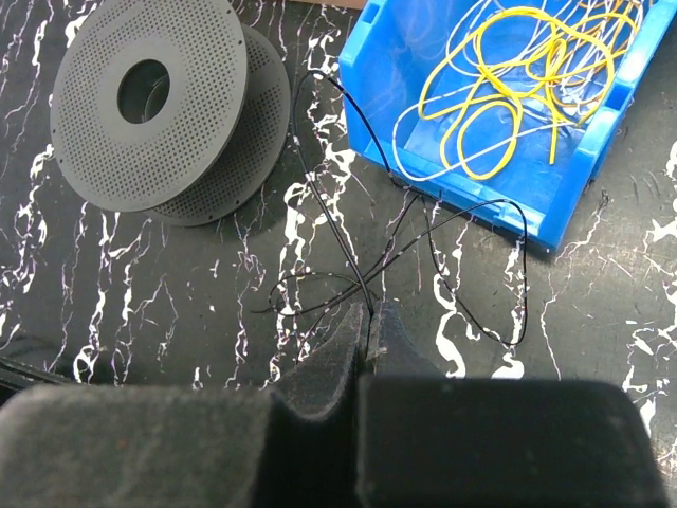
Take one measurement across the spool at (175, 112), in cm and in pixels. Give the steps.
Actual size ≈ 20.5 cm
Opposite edges: (51, 112), (288, 112)
Size in pixels = 288 − 51 = 237 px
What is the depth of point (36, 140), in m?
0.494
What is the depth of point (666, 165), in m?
0.303
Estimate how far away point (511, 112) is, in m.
0.333
